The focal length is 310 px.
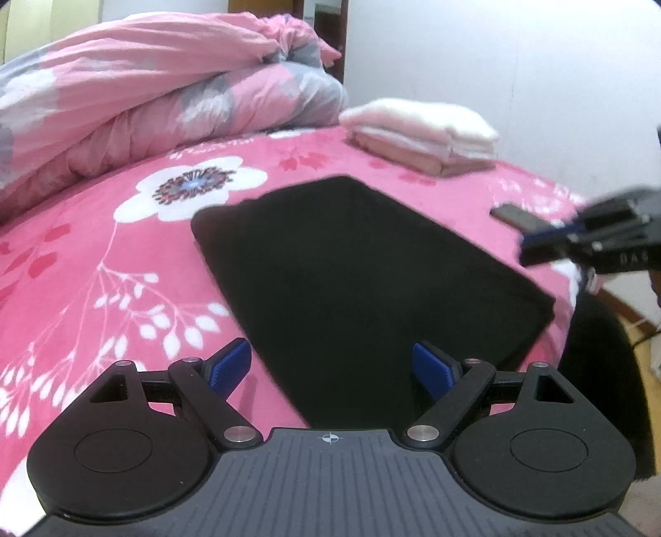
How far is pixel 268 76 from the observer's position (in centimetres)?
66.9

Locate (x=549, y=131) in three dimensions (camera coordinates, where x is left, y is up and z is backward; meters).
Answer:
(-0.942, 0.603, -0.992)

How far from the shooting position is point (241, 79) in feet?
2.056

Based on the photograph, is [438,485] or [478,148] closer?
[438,485]

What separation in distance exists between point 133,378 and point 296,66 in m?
0.916

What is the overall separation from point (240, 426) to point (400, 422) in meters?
0.093

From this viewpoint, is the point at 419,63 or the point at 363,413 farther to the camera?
the point at 419,63

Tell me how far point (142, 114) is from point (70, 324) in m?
0.509

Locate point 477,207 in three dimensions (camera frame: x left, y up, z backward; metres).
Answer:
(-0.203, 0.089, -0.391)

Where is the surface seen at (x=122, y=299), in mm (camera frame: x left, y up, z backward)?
(172, -23, -212)

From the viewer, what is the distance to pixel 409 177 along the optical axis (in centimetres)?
48.4

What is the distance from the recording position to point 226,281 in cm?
22.2

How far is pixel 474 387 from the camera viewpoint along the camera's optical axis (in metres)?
0.078

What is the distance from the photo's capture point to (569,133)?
0.915 meters

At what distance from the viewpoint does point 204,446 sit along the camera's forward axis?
54mm

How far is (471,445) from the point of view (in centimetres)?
5.4

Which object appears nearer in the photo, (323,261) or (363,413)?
(363,413)

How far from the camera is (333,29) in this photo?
1.769m

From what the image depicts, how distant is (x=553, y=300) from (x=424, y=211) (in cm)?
18.8

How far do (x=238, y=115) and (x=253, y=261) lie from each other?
554mm

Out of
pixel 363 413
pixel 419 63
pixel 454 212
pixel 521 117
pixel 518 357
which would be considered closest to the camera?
pixel 363 413

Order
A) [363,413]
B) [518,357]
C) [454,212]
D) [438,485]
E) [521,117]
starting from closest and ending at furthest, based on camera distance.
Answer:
1. [438,485]
2. [363,413]
3. [518,357]
4. [454,212]
5. [521,117]

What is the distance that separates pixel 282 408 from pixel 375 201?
9.56 inches
